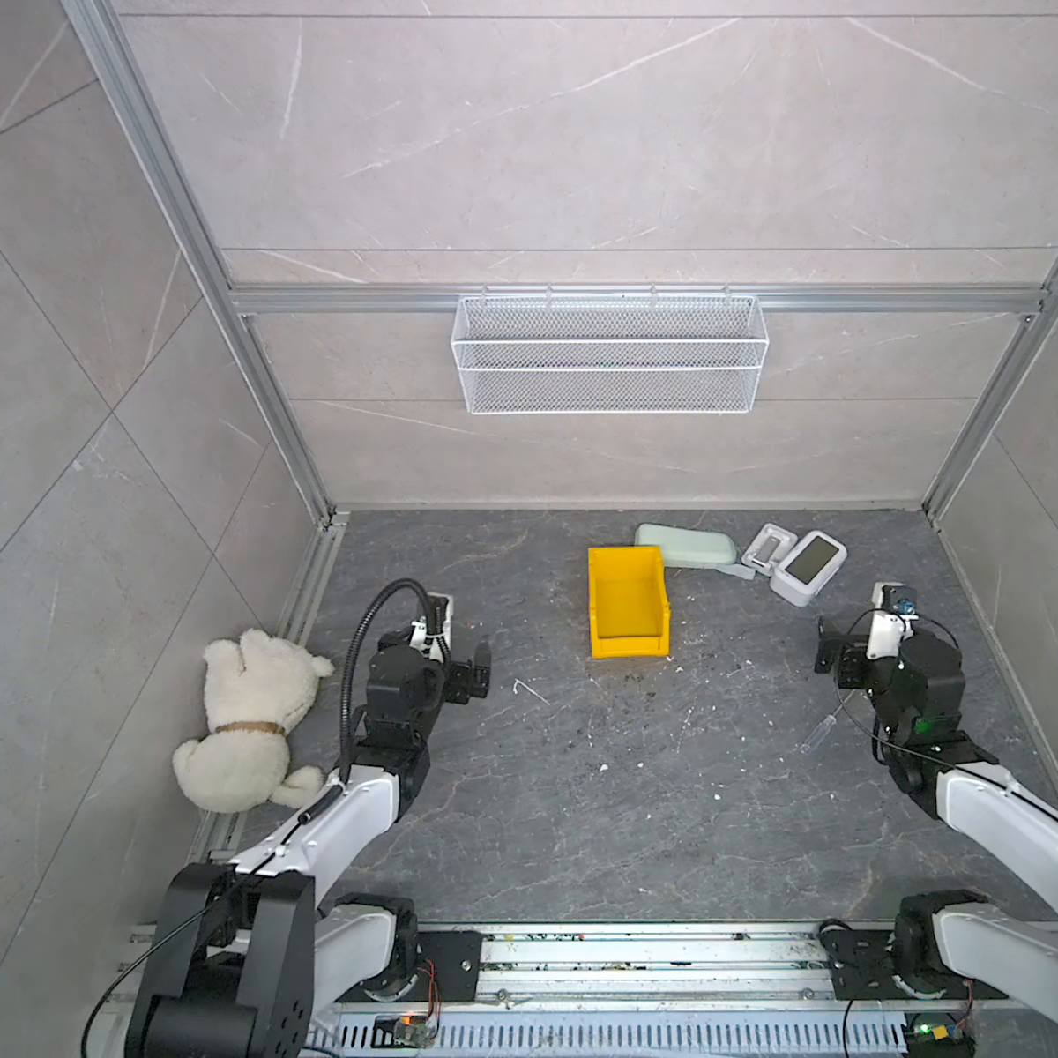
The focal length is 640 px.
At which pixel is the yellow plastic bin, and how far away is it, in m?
(630, 615), 1.112 m
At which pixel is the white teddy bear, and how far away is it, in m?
(260, 683), 0.892 m
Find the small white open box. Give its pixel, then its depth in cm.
(764, 554), 114.4 cm
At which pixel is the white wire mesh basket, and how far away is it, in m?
(502, 366), 1.024 m
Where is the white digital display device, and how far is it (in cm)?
(815, 562), 109.4 cm
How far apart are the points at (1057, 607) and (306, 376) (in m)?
1.24
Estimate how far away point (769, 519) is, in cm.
121.8
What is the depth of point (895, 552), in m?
1.18
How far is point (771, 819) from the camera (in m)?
0.87
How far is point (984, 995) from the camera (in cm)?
72.8
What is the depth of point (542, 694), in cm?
98.2
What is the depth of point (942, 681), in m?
0.64
